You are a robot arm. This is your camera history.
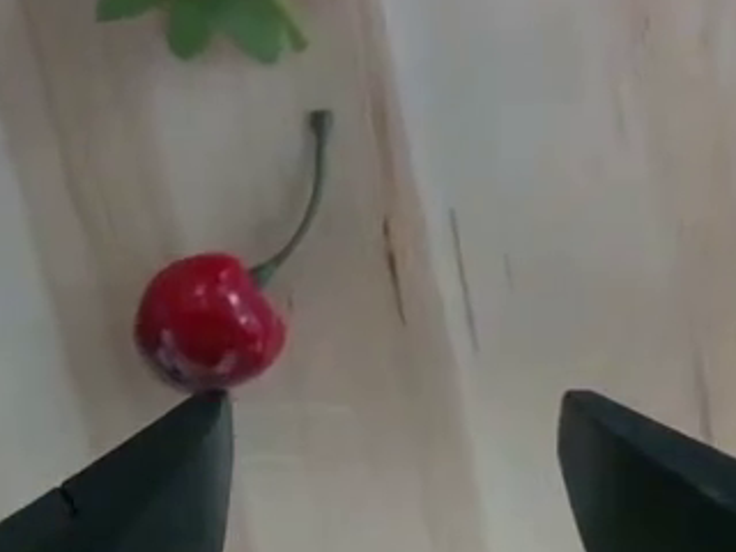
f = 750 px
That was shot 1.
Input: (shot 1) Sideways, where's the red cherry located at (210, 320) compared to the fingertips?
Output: Left: 0.034 m.
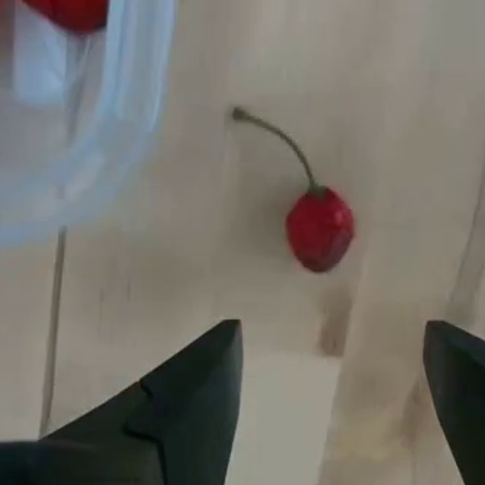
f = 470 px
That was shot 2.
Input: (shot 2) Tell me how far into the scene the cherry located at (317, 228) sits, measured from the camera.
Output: 0.133 m.
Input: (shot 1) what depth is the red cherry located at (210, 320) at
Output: 0.131 m.
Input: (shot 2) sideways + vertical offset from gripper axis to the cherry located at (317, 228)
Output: Left: 0.006 m, up: 0.018 m.
